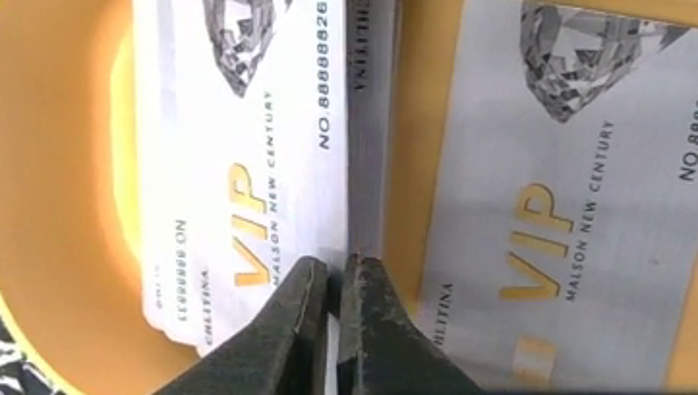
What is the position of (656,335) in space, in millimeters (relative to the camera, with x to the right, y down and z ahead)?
(61, 27, 165)

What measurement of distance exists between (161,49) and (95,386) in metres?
0.077

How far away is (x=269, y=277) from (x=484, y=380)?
53 millimetres

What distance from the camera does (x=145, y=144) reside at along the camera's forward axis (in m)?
0.186

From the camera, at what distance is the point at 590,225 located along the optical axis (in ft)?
0.543

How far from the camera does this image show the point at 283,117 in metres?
0.160

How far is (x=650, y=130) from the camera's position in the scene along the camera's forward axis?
0.510ft

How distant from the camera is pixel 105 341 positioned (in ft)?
0.661

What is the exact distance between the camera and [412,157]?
0.179 m

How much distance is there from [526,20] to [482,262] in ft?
0.169

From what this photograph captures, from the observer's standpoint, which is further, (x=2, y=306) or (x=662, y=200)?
(x=2, y=306)

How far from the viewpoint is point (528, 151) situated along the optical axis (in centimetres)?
16.7

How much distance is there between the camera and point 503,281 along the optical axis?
0.579 ft

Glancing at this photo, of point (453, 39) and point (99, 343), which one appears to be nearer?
point (453, 39)

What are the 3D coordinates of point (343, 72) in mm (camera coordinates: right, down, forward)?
(-1, -22, 148)

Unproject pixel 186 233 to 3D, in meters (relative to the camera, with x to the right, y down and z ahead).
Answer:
(-0.035, 0.008, 0.186)

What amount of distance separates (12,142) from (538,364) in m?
0.126

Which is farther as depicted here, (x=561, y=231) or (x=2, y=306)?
(x=2, y=306)

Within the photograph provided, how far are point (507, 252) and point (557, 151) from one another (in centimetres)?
2.4

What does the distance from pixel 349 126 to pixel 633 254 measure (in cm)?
6.1

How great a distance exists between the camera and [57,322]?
0.650ft
